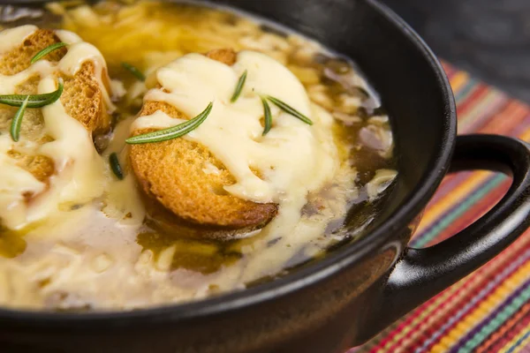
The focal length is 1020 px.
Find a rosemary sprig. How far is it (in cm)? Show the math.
Location: (172, 130)
Edges: (129, 144), (211, 110)
Size in pixels = √((211 − 129)² + (144 − 110)²) = 89 px
Physical size ≈ 2.4 cm
Depth = focal length × physical size ÷ size in pixels = 1020 × 2.4 ÷ 89 = 27.5 cm
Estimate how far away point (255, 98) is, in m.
0.300
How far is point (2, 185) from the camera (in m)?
0.267
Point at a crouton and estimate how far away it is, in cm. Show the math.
Location: (190, 178)
Edges: (142, 108), (236, 231)
Size in pixels = √((236 − 142)² + (231 − 108)²) = 155 px
Physical size ≈ 4.2 cm
Depth = focal length × physical size ÷ size in pixels = 1020 × 4.2 ÷ 155 = 27.6 cm
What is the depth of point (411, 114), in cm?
30.8
